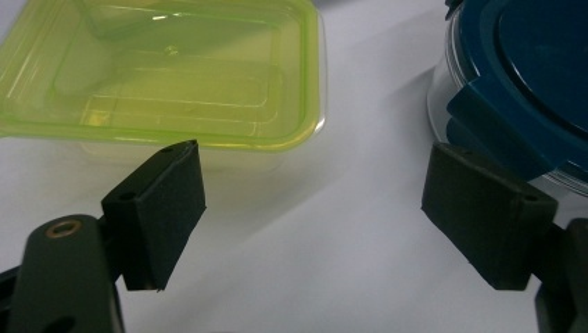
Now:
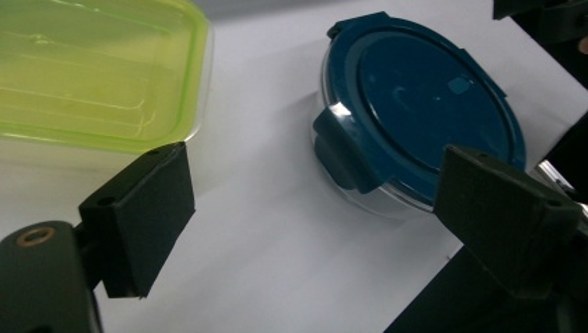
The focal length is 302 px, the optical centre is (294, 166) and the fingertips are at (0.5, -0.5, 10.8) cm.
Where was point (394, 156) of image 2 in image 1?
[561, 133]
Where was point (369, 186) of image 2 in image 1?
[533, 172]
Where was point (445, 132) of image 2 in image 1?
out of view
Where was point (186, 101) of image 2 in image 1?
[309, 94]
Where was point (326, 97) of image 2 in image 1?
[461, 72]
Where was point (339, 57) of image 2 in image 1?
[470, 23]
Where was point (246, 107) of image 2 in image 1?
[354, 96]
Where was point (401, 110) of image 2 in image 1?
[552, 72]
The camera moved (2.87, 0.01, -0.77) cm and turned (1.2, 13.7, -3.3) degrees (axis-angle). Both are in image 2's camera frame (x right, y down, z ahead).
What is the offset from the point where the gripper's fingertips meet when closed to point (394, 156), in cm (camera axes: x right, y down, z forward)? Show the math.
In image 1: (561, 133)
Lens distortion: small
With the camera's turn undone = (561, 133) rotated by (-1.2, -13.7, 3.3) degrees = (454, 155)
Shift in x = 454 - 394 = 60 px
Pixels from centre = 454 - 294 = 160 px
Depth = (focal length * move right - pixels from centre * move ahead) / shift = (302 * 2.87 - 160 * (-0.77)) / 60 = (866.74 - (-123.2)) / 60 = 989.94 / 60 = 16.5 cm
Right of the camera = (x - centre x) * depth / focal length = (394 - 294) * 16.5 / 302 = 5.5 cm
Down from the camera = (y - centre y) * depth / focal length = (156 - 166) * 16.5 / 302 = -0.5 cm
Offset = (right, down, depth) - fingertips = (5.5, -0.5, 16.5) - (0.5, -0.5, 10.8) = (5.0, 0.0, 5.7) cm
If I closed now, would that point be between the fingertips? no
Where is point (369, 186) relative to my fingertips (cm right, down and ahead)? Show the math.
In image 1: (533, 172)
Lens distortion: small
With the camera's turn undone = (533, 172) rotated by (-1.2, -13.7, 3.3) degrees = (432, 187)
Shift in x = 432 - 369 = 63 px
Pixels from centre = 432 - 294 = 138 px
Depth = (focal length * move right - pixels from centre * move ahead) / shift = (302 * 2.87 - 138 * (-0.77)) / 63 = (866.74 - (-106.26)) / 63 = 973 / 63 = 15.4 cm
Right of the camera = (x - centre x) * depth / focal length = (369 - 294) * 15.4 / 302 = 3.8 cm
Down from the camera = (y - centre y) * depth / focal length = (186 - 166) * 15.4 / 302 = 1.0 cm
Offset = (right, down, depth) - fingertips = (3.8, 1.0, 15.4) - (0.5, -0.5, 10.8) = (3.3, 1.5, 4.6) cm
If I closed now, would that point be between the fingertips? no
